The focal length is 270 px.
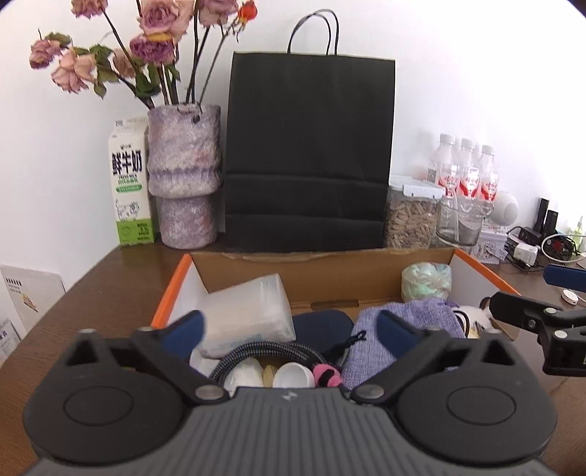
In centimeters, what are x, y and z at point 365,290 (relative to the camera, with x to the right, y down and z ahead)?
(8.9, 5.4, 31.6)

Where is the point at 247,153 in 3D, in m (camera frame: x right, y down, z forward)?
(-0.066, -0.139, 0.397)

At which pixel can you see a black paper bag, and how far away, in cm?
(310, 154), 39.7 cm

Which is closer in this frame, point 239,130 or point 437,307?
point 437,307

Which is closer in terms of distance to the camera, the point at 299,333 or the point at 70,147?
the point at 299,333

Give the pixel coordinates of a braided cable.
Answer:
(264,352)

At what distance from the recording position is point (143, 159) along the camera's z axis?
411 millimetres

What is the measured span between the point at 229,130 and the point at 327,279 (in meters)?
0.263

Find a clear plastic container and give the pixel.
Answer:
(249, 315)

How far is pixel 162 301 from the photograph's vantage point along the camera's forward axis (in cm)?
19.1

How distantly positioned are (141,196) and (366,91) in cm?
41.3

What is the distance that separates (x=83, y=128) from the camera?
1.487ft

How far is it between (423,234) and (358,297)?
21.9 centimetres

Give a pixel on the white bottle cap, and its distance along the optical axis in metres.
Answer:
(293, 375), 0.170 metres

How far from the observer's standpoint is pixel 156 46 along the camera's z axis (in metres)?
0.250

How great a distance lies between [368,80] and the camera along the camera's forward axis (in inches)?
13.64

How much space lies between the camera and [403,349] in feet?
0.345

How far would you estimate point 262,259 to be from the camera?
0.284 m

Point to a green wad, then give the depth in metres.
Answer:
(425,280), 0.276 metres

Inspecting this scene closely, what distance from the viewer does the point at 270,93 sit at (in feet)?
1.202

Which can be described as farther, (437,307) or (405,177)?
(405,177)

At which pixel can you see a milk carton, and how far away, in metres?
[130, 183], 0.418 metres

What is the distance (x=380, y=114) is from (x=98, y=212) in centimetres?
62.7
